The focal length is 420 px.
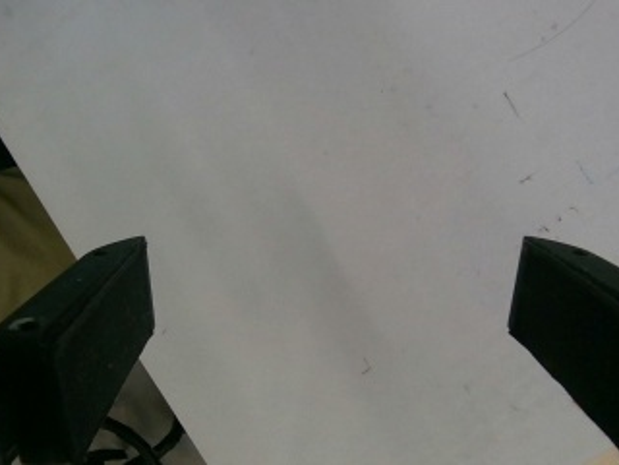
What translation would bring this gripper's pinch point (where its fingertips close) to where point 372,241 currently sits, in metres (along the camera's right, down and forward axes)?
(0.029, -0.002, 0.108)

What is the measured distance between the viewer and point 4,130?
218 millimetres

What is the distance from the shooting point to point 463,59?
22.0 cm

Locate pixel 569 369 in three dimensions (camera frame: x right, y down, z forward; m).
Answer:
(0.049, 0.026, 0.081)

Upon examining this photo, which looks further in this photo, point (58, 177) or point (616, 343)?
point (58, 177)

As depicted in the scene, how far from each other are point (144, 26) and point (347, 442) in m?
0.245

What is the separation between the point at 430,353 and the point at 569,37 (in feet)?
0.584

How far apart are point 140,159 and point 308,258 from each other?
103mm

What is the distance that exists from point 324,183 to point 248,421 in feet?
0.433

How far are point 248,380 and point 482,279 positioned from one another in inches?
5.25

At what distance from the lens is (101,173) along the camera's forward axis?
21.9 cm

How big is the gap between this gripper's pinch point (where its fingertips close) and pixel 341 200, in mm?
111

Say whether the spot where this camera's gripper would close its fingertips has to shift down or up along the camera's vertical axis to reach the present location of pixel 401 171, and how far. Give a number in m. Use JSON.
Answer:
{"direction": "up", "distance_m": 0.038}

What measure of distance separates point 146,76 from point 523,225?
0.212 metres

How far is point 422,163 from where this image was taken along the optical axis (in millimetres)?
221

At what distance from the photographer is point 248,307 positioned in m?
0.221

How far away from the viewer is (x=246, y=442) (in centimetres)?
22.2

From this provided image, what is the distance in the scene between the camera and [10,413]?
0.059 meters

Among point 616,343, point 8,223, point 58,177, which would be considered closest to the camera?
point 616,343

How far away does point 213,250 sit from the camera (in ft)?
0.722

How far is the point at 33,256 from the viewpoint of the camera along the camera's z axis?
0.333 m

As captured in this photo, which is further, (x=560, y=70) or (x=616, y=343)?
(x=560, y=70)

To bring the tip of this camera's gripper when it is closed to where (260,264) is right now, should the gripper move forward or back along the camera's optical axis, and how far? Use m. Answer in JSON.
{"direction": "forward", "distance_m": 0.108}

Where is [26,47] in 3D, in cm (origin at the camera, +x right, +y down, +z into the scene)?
(-15.2, -9.9, 21.7)

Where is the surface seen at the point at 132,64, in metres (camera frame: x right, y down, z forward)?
(-0.094, -0.089, 0.218)

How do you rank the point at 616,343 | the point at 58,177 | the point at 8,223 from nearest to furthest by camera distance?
the point at 616,343
the point at 58,177
the point at 8,223

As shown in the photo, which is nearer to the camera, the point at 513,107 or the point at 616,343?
the point at 616,343
